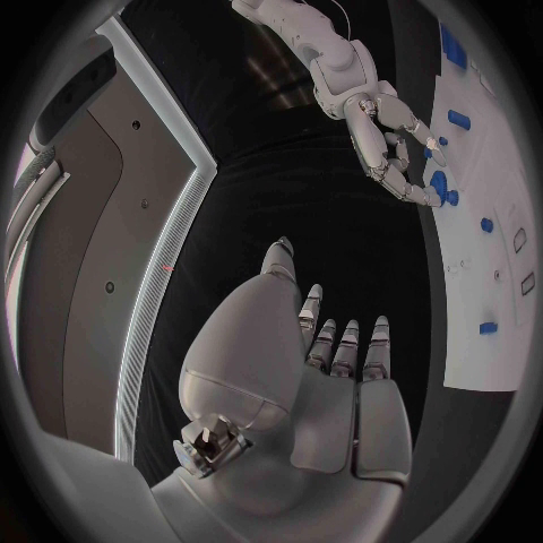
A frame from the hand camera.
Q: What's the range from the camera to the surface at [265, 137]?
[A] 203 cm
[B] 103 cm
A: [B]
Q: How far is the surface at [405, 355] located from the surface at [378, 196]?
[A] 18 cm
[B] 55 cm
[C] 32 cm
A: [B]
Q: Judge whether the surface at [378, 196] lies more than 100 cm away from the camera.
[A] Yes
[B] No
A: [B]
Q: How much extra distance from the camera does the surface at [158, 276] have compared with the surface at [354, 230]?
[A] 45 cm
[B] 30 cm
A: [A]
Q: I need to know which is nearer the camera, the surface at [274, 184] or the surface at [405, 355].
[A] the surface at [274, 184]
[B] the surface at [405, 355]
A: [B]
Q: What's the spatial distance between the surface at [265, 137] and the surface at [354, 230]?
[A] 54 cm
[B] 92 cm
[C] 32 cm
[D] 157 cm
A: [B]
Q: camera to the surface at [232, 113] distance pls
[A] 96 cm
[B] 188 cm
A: [A]
